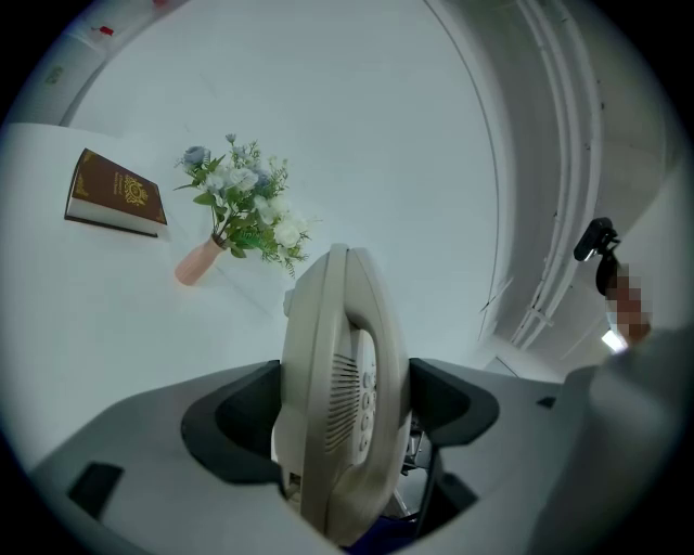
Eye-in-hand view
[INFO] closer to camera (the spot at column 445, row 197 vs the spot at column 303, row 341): the spot at column 303, row 341
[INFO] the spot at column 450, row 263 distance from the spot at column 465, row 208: 29 centimetres
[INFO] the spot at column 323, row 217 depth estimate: 49 centimetres
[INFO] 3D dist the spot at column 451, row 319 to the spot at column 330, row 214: 109 centimetres
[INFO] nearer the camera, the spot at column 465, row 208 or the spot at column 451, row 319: the spot at column 465, row 208
